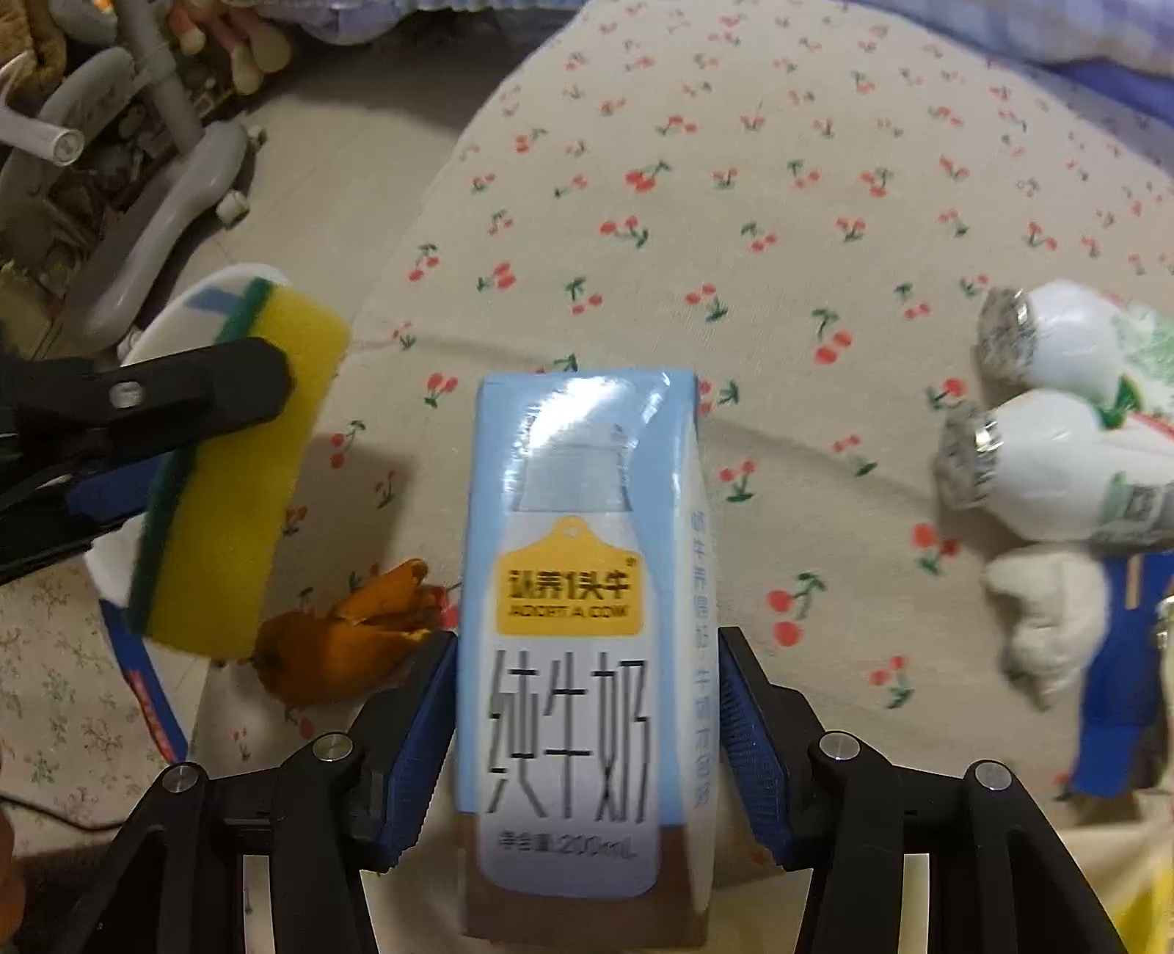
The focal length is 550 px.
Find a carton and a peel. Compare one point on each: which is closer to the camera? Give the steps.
Carton: at (580, 646), depth ≈ 7.7 cm
Peel: at (352, 638), depth ≈ 13.9 cm
Depths: 7.7 < 13.9
Answer: carton
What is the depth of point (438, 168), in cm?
67.8
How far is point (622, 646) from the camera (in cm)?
7.7
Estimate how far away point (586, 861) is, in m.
0.07
